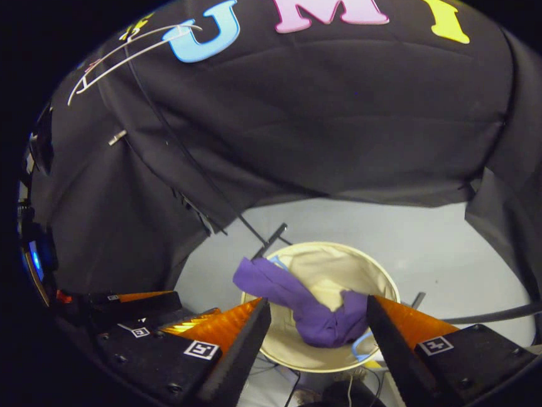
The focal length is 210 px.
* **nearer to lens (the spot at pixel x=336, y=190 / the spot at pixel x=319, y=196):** The spot at pixel x=336, y=190.
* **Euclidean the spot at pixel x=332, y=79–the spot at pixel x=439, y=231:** 37.0 inches.
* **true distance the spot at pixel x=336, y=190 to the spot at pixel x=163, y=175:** 36.8 inches.
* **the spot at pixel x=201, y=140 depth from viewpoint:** 33.7 inches.
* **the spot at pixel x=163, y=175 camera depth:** 38.9 inches.
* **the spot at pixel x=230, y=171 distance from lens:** 38.5 inches.
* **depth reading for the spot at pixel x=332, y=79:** 20.5 inches.
